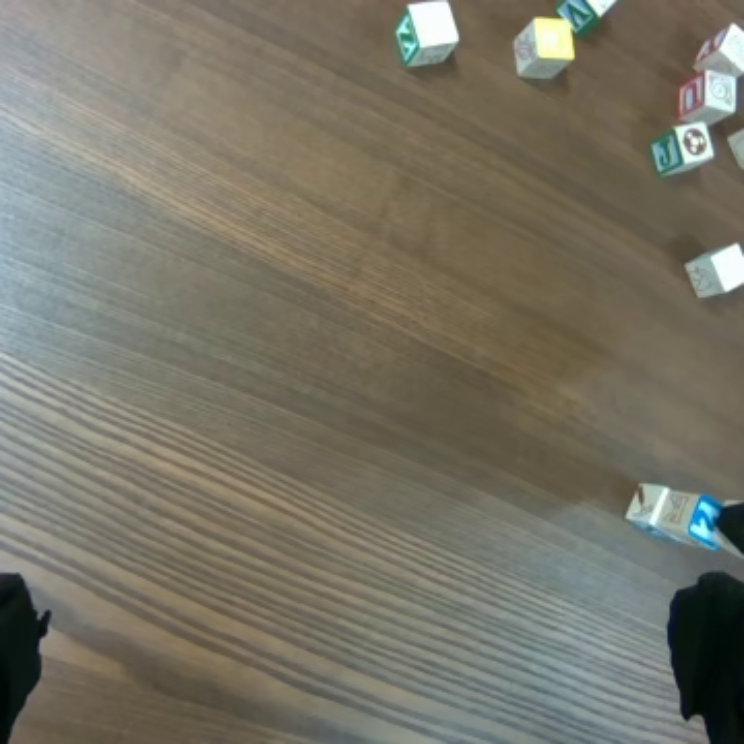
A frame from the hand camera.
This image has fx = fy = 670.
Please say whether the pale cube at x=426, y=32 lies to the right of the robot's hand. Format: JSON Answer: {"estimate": true}
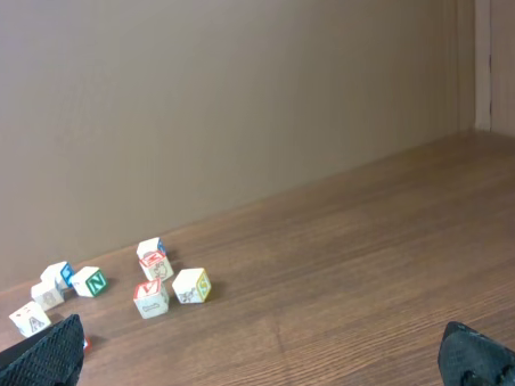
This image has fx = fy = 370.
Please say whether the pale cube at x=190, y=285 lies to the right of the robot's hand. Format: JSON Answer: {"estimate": false}
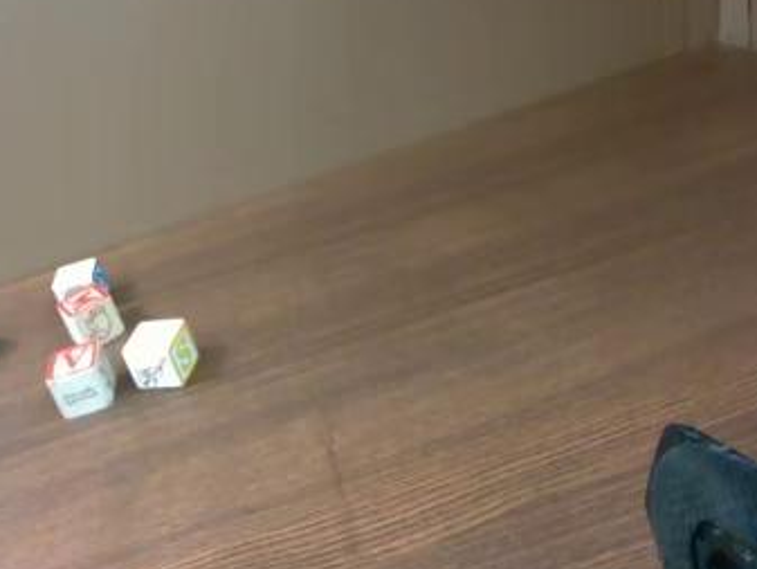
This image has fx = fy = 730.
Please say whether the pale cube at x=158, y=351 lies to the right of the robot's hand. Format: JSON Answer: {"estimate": false}
